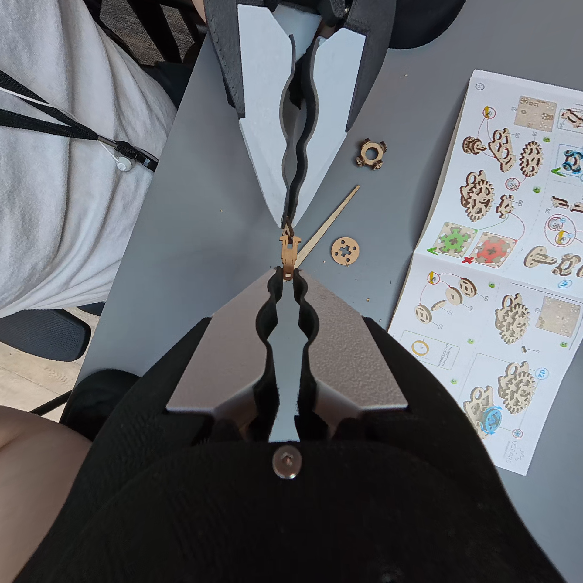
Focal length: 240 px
I need to know which of the surface at 117,115 and the surface at 317,62 is farther from the camera.
(A) the surface at 117,115 (B) the surface at 317,62
A
depth of the surface at 36,268
(A) 10 centimeters (B) 21 centimeters
B
Is it the case that the surface at 236,505 is closer to the camera than the surface at 512,274?
(A) Yes (B) No
A
The surface at 10,400 is it farther from camera than the surface at 360,69?
(A) No (B) Yes
B
Taking depth into account, what's the distance between the surface at 36,268 and the surface at 10,400?
(A) 87 centimeters (B) 145 centimeters
B
